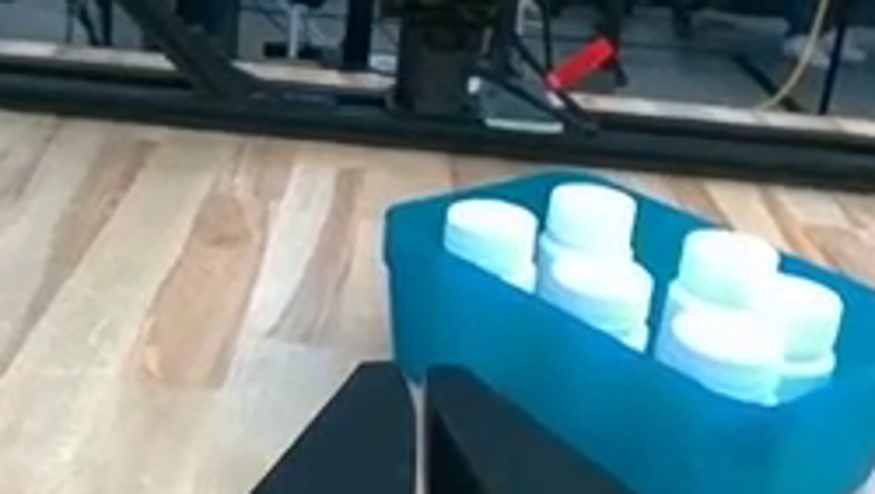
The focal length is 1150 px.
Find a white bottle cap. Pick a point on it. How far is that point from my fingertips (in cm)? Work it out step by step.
Where the fingertips would meet: pixel (440, 426), depth ≈ 10.9 cm
White bottle cap: pixel (589, 208), depth ≈ 48.0 cm
Ahead = object depth − fingertip depth = 48.0 − 10.9 = 37.1 cm
Right of the fingertips ≈ 9.9 cm
Down from the fingertips ≈ -2.8 cm
Distance = √(ahead² + right² + down²) = √(37.1² + 9.9² + (-2.8)²) = 38.5 cm
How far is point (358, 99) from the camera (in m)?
0.799
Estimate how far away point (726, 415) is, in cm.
34.6
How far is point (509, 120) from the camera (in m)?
0.778
